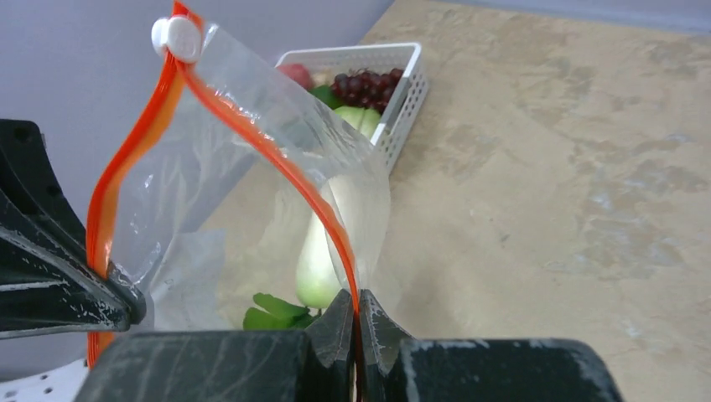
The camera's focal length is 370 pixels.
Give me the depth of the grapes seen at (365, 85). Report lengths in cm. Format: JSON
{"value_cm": 56.1}
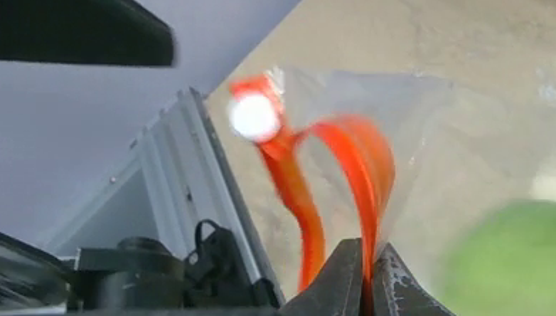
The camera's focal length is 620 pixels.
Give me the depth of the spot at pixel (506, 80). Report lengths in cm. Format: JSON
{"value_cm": 43.2}
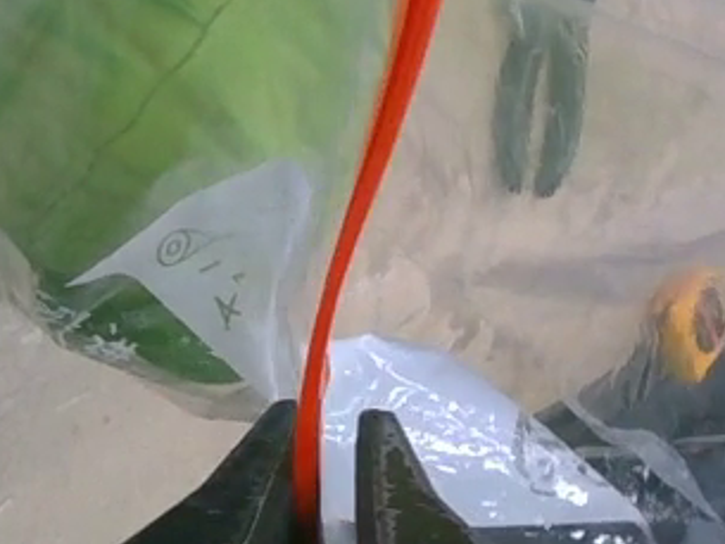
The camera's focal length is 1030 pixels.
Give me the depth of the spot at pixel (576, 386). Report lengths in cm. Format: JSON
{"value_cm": 54.6}
